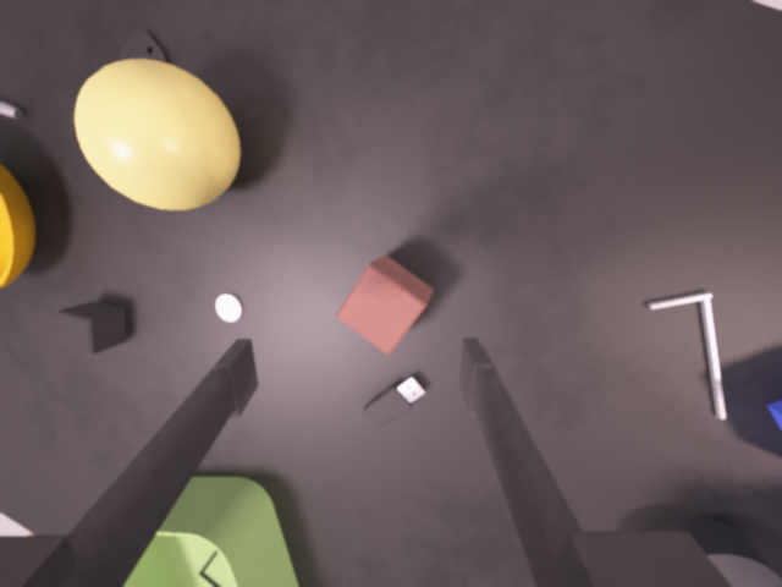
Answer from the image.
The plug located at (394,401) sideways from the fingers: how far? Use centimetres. 1.3 centimeters to the right
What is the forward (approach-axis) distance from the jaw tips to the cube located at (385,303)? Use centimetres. 5.4 centimeters
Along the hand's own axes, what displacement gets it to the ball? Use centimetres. 8.6 centimeters to the left / 7.3 centimeters up / 5.8 centimeters forward
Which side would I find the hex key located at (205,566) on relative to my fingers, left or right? left
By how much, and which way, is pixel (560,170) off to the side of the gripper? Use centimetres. 9.2 centimeters to the right
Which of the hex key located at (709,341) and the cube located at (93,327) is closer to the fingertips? the hex key
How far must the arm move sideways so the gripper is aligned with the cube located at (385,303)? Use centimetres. 0.8 centimeters to the right
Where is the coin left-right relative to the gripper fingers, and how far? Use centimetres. 9.4 centimeters to the left
